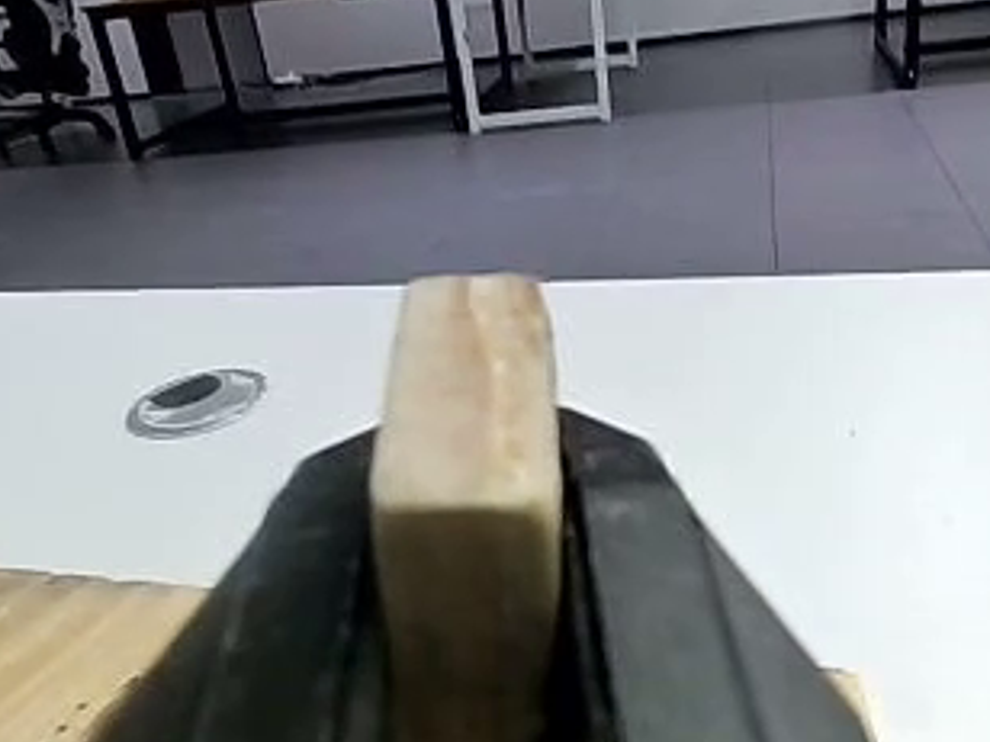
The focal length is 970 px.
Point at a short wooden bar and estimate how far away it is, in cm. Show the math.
Location: (467, 483)
Endpoints: (388, 652), (552, 650)
Size in pixels = sqrt((552 - 388)**2 + (652 - 650)**2) = 164 px
Real size ~ 1.1 cm
Depth = focal length * real size / size in pixels = 970 * 1.1 / 164 = 6.5 cm
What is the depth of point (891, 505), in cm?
23.6
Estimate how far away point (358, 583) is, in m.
0.067
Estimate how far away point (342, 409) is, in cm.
32.5
